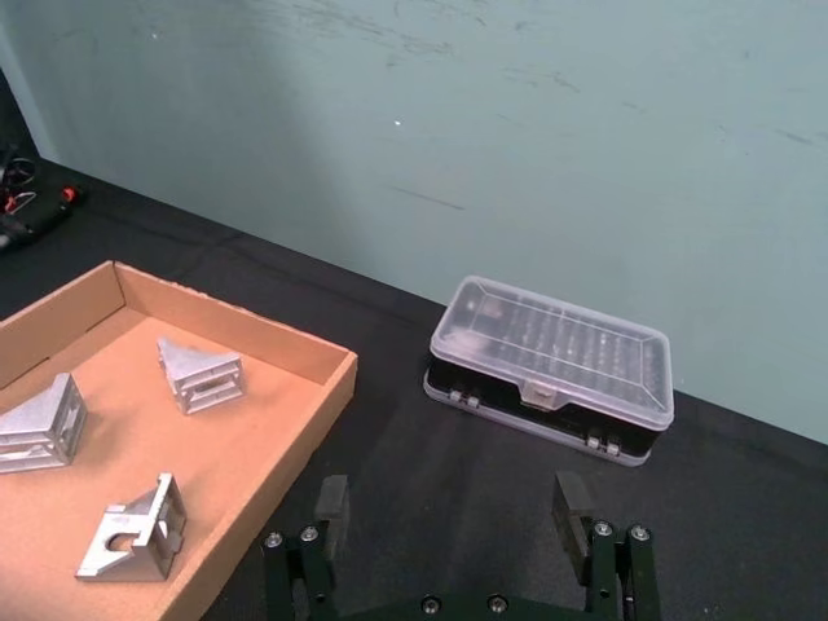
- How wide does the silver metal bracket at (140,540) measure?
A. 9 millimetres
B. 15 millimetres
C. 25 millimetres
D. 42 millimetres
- D
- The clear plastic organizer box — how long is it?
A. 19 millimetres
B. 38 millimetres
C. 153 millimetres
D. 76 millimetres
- C
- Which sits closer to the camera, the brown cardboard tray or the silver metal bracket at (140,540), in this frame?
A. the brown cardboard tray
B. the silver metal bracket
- B
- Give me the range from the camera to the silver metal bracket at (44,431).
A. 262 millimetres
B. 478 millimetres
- A
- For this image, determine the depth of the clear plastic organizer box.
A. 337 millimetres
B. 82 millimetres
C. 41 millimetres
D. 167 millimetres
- A
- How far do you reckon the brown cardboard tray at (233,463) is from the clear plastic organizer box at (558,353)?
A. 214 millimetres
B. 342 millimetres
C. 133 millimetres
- A
